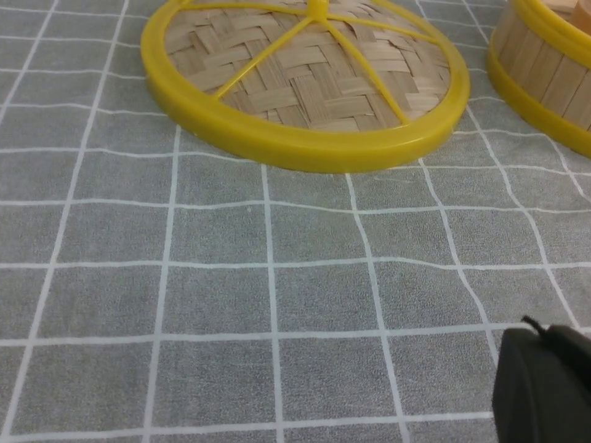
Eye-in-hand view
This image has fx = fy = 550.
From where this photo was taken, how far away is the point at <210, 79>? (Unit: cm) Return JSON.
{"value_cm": 32.7}
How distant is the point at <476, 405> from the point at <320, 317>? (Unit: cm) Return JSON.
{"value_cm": 7.3}
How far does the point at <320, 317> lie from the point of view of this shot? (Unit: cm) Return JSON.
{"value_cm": 24.1}
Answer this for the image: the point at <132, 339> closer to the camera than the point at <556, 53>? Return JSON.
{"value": true}
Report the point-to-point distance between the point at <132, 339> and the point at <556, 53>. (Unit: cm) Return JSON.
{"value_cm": 30.2}
